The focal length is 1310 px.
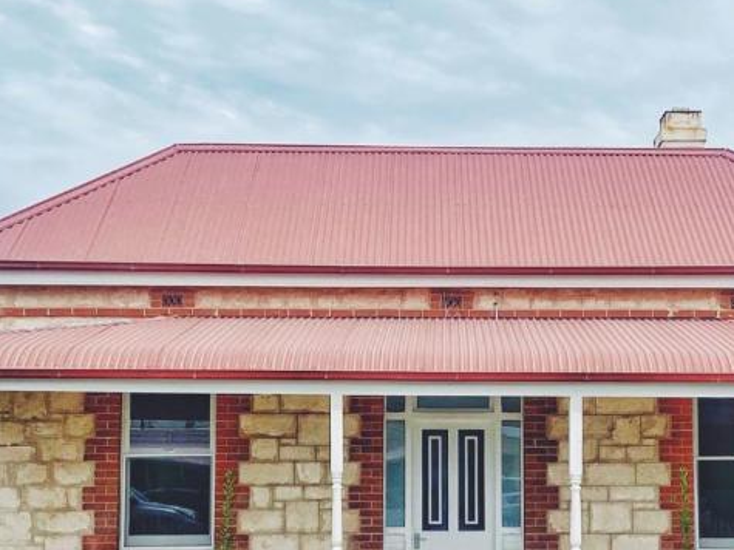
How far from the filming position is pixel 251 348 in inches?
493

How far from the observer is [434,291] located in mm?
14489

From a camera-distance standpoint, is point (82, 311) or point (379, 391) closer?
point (379, 391)

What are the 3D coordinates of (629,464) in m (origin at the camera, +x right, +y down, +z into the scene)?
(2.79, 2.01, 13.78)

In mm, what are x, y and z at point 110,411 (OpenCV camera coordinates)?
(-2684, 1438, 14010)

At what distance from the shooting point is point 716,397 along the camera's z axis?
13.4m

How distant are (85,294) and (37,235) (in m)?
1.00

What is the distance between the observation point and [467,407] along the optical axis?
14086mm

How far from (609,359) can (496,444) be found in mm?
2288

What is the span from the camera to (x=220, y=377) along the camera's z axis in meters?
12.2

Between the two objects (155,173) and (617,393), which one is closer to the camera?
(617,393)

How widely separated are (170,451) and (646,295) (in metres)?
5.44

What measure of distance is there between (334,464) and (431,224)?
4.14m

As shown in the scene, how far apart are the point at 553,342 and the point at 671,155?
217 inches

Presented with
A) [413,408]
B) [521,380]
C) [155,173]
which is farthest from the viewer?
[155,173]

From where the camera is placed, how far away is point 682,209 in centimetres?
1569

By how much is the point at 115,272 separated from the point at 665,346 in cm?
594

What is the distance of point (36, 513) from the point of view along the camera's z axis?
13965 millimetres

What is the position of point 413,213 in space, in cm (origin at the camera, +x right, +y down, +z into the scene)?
(56, -73, 1569)

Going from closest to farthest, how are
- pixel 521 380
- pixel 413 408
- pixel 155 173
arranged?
pixel 521 380 < pixel 413 408 < pixel 155 173

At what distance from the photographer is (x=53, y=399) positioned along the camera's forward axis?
45.9ft

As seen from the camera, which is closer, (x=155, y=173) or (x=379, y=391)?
(x=379, y=391)

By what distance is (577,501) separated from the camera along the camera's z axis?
11.8m
